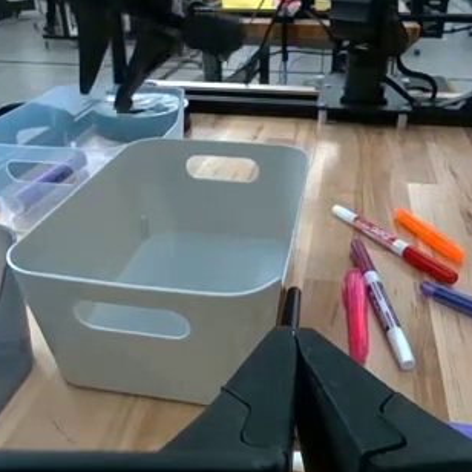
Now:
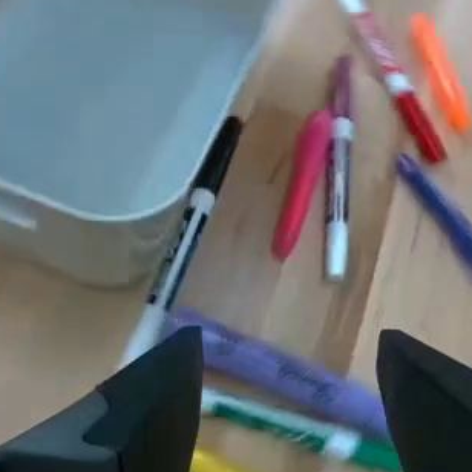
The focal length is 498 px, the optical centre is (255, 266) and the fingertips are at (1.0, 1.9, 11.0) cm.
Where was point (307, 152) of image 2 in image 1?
[353, 295]
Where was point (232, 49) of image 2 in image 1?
[278, 244]
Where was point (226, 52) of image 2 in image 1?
[274, 247]
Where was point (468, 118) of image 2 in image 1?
[462, 253]
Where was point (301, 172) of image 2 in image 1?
[353, 306]
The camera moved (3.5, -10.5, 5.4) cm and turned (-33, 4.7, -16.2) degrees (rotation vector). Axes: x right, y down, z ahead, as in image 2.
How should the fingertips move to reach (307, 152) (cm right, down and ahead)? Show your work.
In image 1: (353, 295)
Lens distortion: small
With the camera's turn undone = (353, 295) rotated by (33, -4.7, 16.2) degrees = (352, 14)
Disparity in y = 14 - 152 = -138 px
Pixels from centre = 14 - 266 = -252 px
Depth = (focal length * move down - pixels from centre * move ahead) / disparity = (498 * (-10.5) - (-252) * 5.4) / (-138) = (-5229 - (-1360.8)) / (-138) = -3868.2 / (-138) = 28.0 cm
Right of the camera = (x - centre x) * depth / focal length = (307 - 255) * 28.0 / 498 = 2.9 cm
Down from the camera = (y - centre y) * depth / focal length = (152 - 266) * 28.0 / 498 = -6.4 cm
Offset = (right, down, depth) - fingertips = (2.9, -6.4, 28.0) - (1.0, 1.9, 11.0) = (1.9, -8.3, 17.0) cm
Would closing now pinch that exact spot? no
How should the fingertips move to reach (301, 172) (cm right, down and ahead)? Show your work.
In image 1: (353, 306)
Lens distortion: small
With the camera's turn undone = (353, 306) rotated by (33, -4.7, 16.2) degrees = (347, 27)
Disparity in y = 27 - 172 = -145 px
Pixels from centre = 27 - 266 = -239 px
Depth = (focal length * move down - pixels from centre * move ahead) / disparity = (498 * (-10.5) - (-239) * 5.4) / (-145) = (-5229 - (-1290.6)) / (-145) = -3938.4 / (-145) = 27.2 cm
Right of the camera = (x - centre x) * depth / focal length = (301 - 255) * 27.2 / 498 = 2.5 cm
Down from the camera = (y - centre y) * depth / focal length = (172 - 266) * 27.2 / 498 = -5.1 cm
Offset = (right, down, depth) - fingertips = (2.5, -5.1, 27.2) - (1.0, 1.9, 11.0) = (1.5, -7.0, 16.2) cm
Would closing now pinch that exact spot? no
